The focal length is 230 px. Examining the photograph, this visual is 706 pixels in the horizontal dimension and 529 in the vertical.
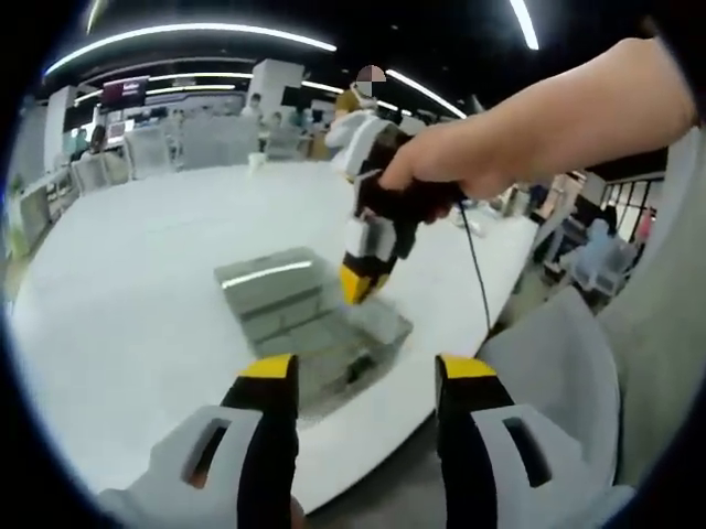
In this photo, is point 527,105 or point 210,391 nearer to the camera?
point 527,105

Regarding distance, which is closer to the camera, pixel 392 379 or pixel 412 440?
pixel 412 440

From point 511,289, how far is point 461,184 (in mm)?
432

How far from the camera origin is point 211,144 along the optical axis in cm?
94.0

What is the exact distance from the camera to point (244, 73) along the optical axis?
319.5cm

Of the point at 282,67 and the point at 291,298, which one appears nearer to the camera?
the point at 291,298

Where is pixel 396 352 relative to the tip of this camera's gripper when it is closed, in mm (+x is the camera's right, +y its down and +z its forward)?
(43, 67, 144)

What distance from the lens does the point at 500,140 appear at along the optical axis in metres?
0.122

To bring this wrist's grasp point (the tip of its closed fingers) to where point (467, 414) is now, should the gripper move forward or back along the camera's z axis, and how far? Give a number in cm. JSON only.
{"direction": "back", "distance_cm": 6.6}

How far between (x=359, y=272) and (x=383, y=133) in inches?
5.01

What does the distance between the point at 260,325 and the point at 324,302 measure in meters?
0.093

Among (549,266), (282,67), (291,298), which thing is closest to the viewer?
(291,298)

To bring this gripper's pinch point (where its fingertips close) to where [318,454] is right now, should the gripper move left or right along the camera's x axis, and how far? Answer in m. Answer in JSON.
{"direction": "left", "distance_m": 0.038}

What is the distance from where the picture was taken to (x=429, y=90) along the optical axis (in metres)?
3.998

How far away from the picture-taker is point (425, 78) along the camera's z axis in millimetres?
3632

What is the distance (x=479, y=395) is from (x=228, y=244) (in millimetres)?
455

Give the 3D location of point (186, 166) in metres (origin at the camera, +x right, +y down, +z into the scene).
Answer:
(-0.897, -0.456, 0.880)

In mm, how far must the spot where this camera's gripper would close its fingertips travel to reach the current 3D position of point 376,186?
126

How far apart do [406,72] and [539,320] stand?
5.116 m

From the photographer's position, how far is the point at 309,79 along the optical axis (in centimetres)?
363.5

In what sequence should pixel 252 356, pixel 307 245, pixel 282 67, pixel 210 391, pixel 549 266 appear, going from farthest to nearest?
1. pixel 282 67
2. pixel 549 266
3. pixel 307 245
4. pixel 252 356
5. pixel 210 391

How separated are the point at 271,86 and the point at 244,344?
16.008 ft

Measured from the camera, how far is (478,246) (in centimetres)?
65.4

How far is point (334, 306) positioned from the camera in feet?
1.056

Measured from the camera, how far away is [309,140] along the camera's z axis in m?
3.468

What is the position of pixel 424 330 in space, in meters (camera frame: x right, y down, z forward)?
(0.088, 0.107, 0.321)

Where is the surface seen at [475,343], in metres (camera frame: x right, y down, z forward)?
(0.172, 0.133, 0.311)
